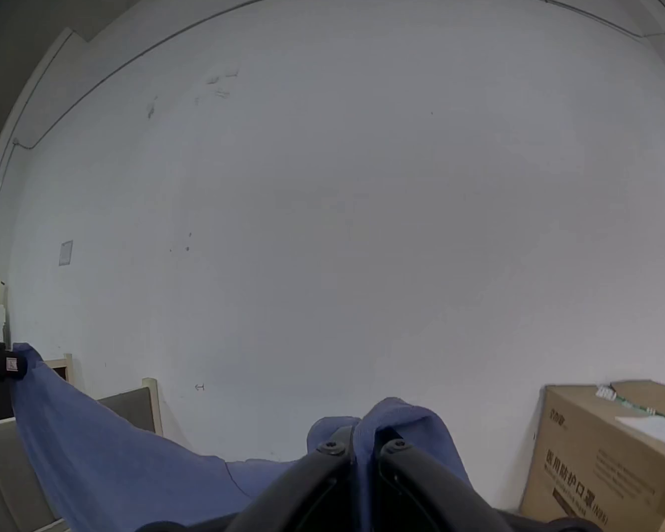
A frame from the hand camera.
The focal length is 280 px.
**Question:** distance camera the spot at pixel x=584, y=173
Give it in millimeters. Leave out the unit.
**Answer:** 743

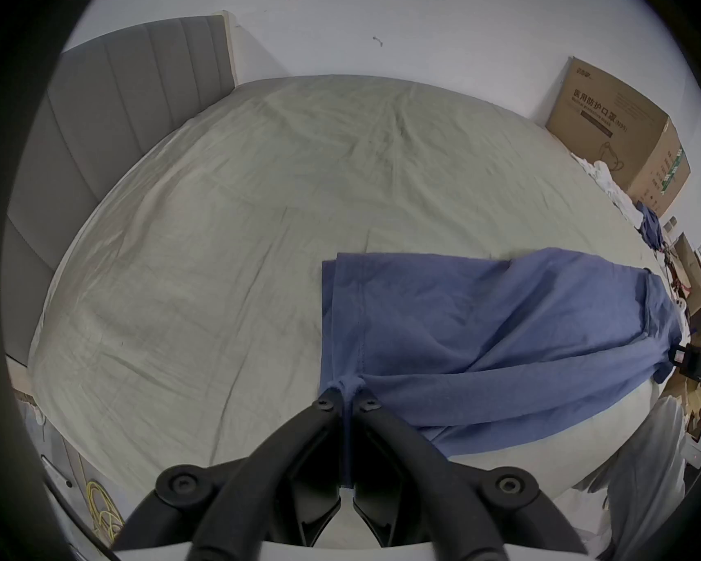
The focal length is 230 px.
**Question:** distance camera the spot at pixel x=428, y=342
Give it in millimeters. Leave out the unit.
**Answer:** 147

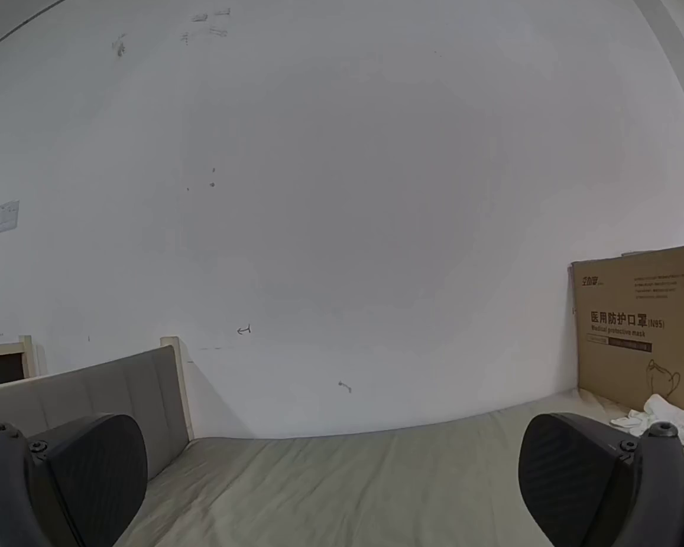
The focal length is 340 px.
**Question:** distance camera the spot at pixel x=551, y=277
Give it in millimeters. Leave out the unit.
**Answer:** 1118

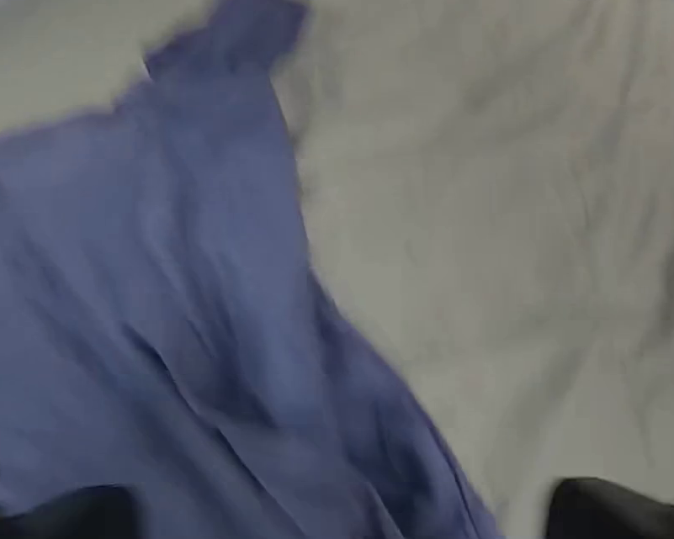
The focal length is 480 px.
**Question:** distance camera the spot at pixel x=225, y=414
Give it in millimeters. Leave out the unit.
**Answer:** 197

